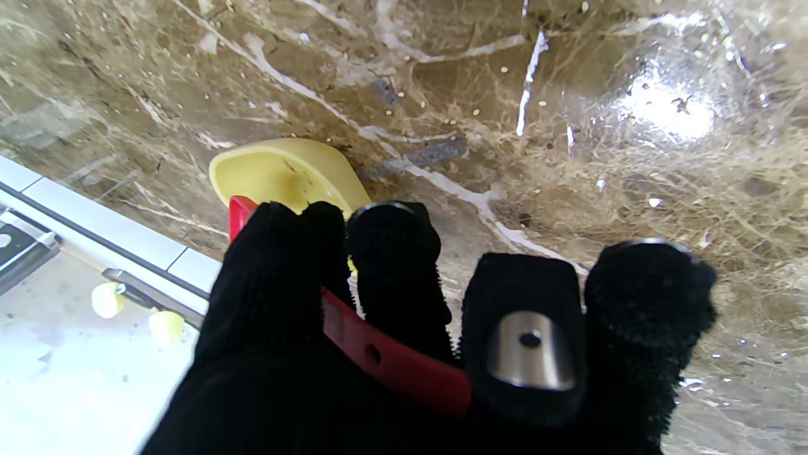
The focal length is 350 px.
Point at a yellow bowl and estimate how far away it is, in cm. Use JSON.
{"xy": [312, 171], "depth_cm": 17.2}
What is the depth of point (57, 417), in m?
0.356
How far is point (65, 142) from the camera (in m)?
0.317
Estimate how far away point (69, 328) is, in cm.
40.7
